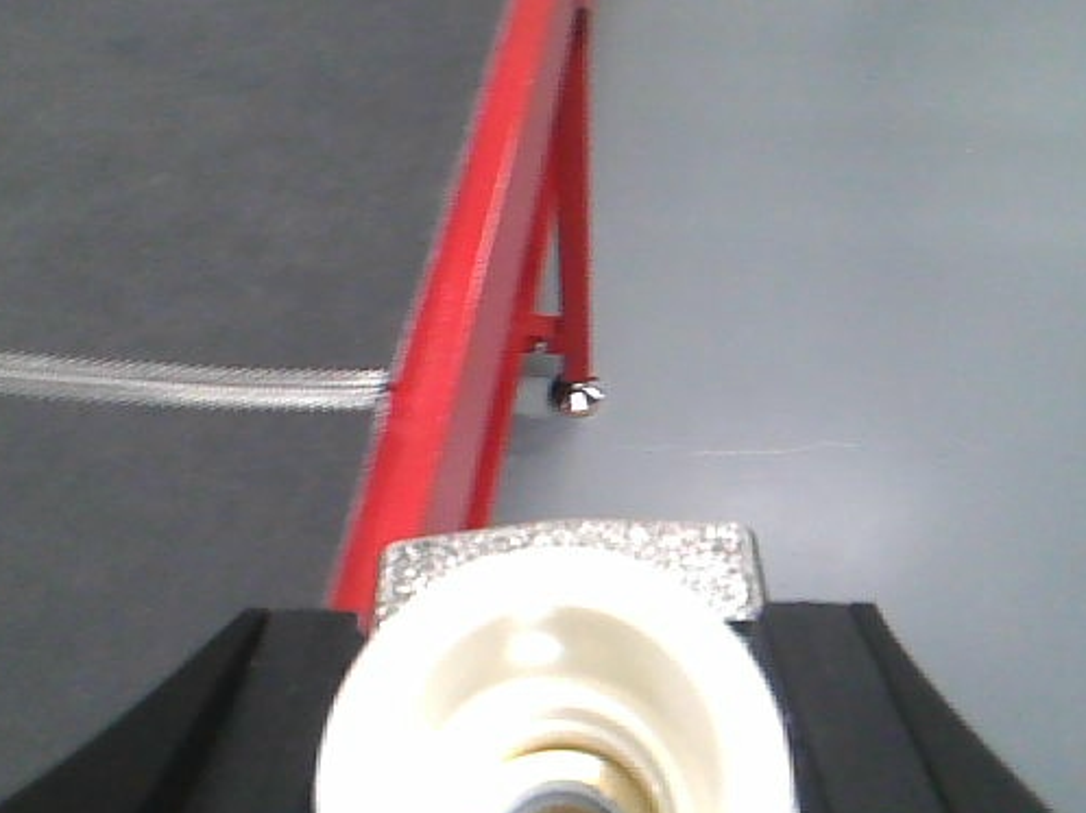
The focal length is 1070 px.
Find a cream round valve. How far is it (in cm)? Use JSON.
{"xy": [524, 731], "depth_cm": 10.5}
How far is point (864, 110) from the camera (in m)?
2.067
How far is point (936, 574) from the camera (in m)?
1.417
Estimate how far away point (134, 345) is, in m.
0.596
